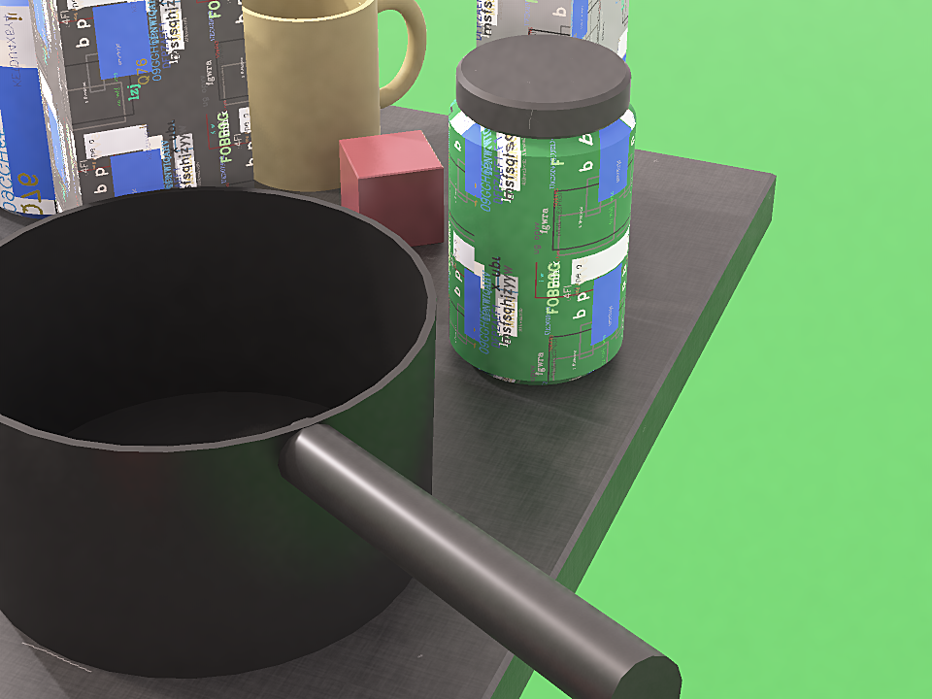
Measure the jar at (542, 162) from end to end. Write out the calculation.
Physical size ~ 14.1 cm
Edges: (542, 34), (542, 384)
Apparent size = 384 - 34 = 350 px
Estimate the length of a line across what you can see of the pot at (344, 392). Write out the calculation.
Physical size ~ 16.1 cm
Edges: (332, 642), (353, 211)
Apparent size = sqrt((353 - 332)**2 + (642 - 211)**2) = 432 px
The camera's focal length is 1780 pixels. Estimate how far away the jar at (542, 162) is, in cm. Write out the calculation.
Depth = focal length * physical size / apparent size = 1780 * 14.1 / 350 = 71.7 cm
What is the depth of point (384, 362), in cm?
67.8
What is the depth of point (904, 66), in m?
2.939
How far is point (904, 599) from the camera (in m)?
1.832
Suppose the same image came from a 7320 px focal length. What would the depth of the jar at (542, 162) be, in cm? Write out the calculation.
Depth = focal length * physical size / apparent size = 7320 * 14.1 / 350 = 294.9 cm
